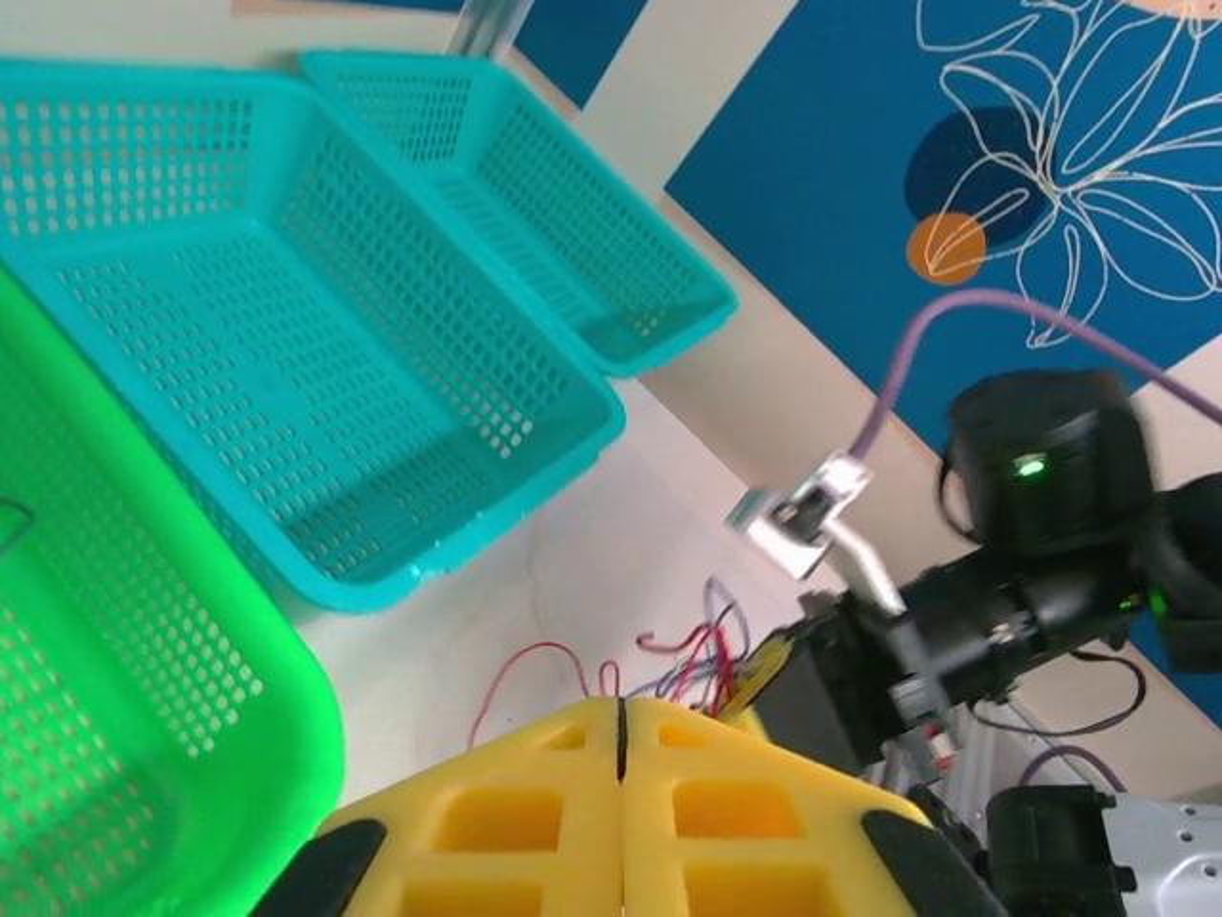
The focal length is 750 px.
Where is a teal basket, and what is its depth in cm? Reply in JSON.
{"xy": [510, 172], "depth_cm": 75.9}
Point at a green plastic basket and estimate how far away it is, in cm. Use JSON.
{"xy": [172, 744], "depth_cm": 31.9}
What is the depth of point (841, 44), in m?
0.606
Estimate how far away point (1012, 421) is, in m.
0.303
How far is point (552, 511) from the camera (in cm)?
55.6
